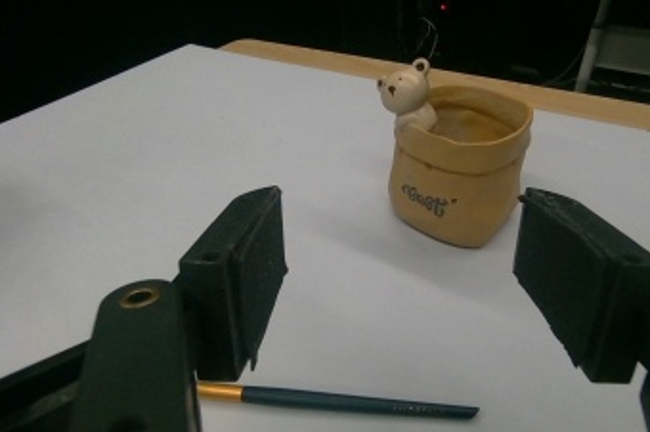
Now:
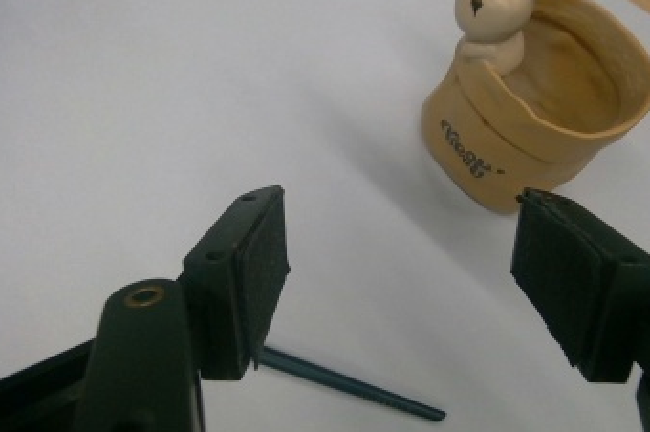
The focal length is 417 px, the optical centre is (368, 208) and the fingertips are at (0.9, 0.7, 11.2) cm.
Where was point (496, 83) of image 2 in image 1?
[423, 133]
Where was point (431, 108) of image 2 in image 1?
[392, 183]
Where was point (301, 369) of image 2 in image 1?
[314, 400]
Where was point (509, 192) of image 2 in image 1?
[470, 219]
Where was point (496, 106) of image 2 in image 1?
[430, 148]
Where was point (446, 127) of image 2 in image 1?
[406, 188]
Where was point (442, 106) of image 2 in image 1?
[398, 175]
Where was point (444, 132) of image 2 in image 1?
[406, 194]
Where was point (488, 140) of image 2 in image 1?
[436, 179]
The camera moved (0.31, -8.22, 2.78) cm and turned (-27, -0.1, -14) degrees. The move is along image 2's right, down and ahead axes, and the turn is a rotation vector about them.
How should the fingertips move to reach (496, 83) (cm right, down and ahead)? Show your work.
Same point in image 1: (423, 133)
Lens distortion: small
Without the rotation = (423, 133) rotated by (27, 0.1, 14) degrees = (484, -84)
Parallax in y = -84 - 83 = -167 px
Pixels from centre = -84 - 208 = -292 px
Depth = (focal length * move down - pixels from centre * move ahead) / parallax = (417 * (-8.22) - (-292) * 2.78) / (-167) = (-3427.74 - (-811.76)) / (-167) = -2615.98 / (-167) = 15.7 cm
Right of the camera = (x - centre x) * depth / focal length = (496 - 368) * 15.7 / 417 = 4.8 cm
Down from the camera = (y - centre y) * depth / focal length = (83 - 208) * 15.7 / 417 = -4.7 cm
From the fingertips = (right, down, depth) - fingertips = (4.8, -4.7, 15.7) - (0.9, 0.7, 11.2) = (3.9, -5.4, 4.5) cm
Is that point where the fingertips would close? no
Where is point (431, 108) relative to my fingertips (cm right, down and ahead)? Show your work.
Same point in image 1: (392, 183)
Lens distortion: small
Without the rotation = (392, 183) rotated by (27, 0.1, 14) degrees = (429, -26)
Parallax in y = -26 - 108 = -134 px
Pixels from centre = -26 - 208 = -234 px
Depth = (focal length * move down - pixels from centre * move ahead) / parallax = (417 * (-8.22) - (-234) * 2.78) / (-134) = (-3427.74 - (-650.52)) / (-134) = -2777.22 / (-134) = 20.7 cm
Right of the camera = (x - centre x) * depth / focal length = (431 - 368) * 20.7 / 417 = 3.1 cm
Down from the camera = (y - centre y) * depth / focal length = (108 - 208) * 20.7 / 417 = -5.0 cm
From the fingertips = (right, down, depth) - fingertips = (3.1, -5.0, 20.7) - (0.9, 0.7, 11.2) = (2.2, -5.7, 9.5) cm
Is that point where the fingertips would close? no
